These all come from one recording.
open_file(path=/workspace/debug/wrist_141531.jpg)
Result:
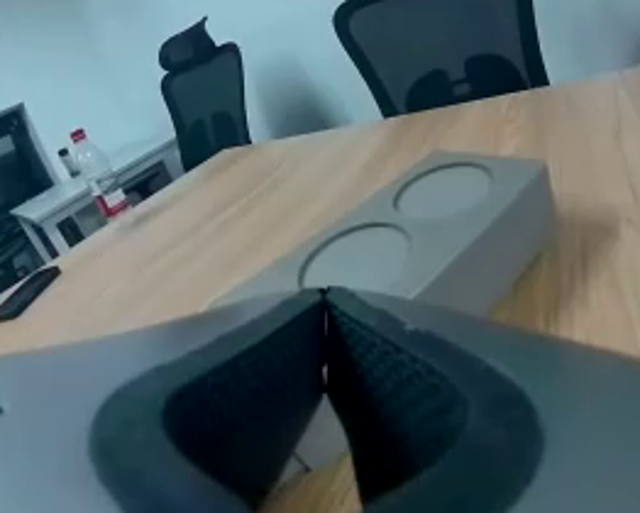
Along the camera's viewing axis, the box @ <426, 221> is 10.0in out.
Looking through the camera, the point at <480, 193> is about 9.9in away.
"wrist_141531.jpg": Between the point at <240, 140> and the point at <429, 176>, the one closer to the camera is the point at <429, 176>.
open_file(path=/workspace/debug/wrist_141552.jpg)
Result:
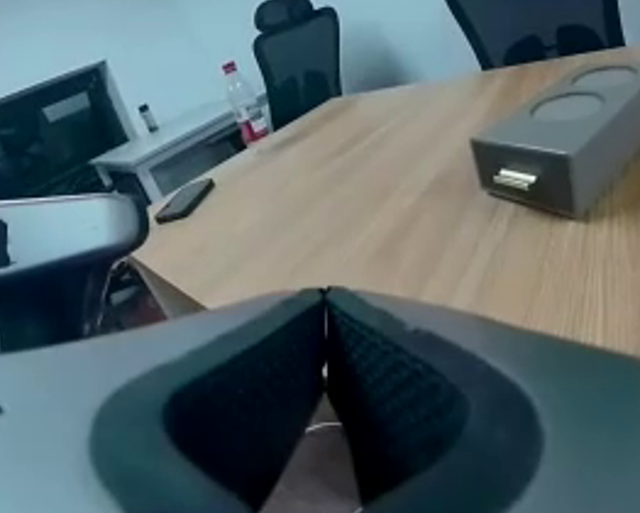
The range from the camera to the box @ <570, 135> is 10.9in.
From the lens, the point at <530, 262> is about 11.3in away.
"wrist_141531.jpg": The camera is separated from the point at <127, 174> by 69.0in.
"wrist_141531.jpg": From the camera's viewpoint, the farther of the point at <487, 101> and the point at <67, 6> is the point at <67, 6>.
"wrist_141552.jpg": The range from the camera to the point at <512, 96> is 22.7in.
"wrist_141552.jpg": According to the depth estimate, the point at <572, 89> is 13.5in from the camera.
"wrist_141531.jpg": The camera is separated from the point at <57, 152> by 86.9in.
